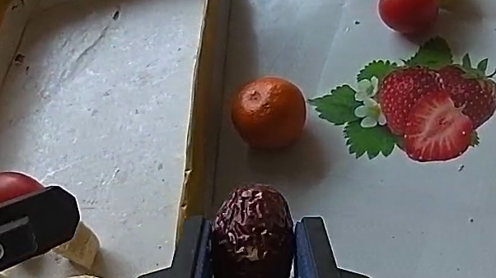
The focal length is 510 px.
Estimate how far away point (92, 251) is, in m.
0.238
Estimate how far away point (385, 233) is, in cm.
21.0
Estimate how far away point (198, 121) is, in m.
0.233
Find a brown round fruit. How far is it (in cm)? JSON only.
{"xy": [251, 246], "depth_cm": 11.5}
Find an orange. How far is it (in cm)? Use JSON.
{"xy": [269, 112], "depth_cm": 23.4}
